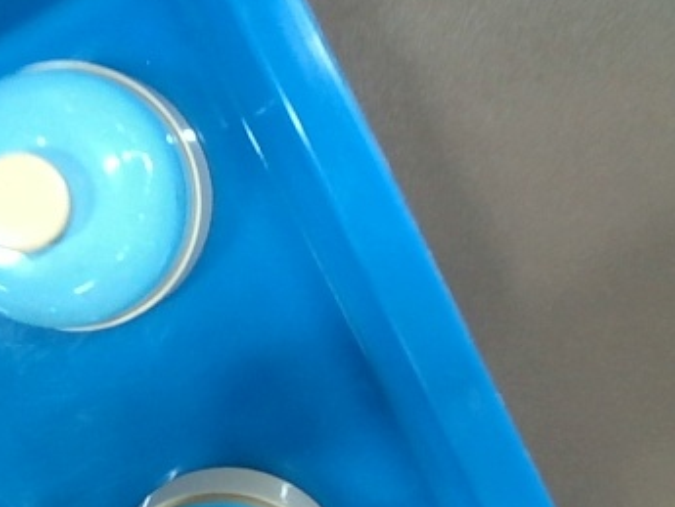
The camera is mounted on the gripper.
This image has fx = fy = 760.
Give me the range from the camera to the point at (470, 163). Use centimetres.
19.1 centimetres
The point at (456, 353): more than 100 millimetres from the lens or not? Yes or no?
yes
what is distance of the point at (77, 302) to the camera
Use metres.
0.161 metres
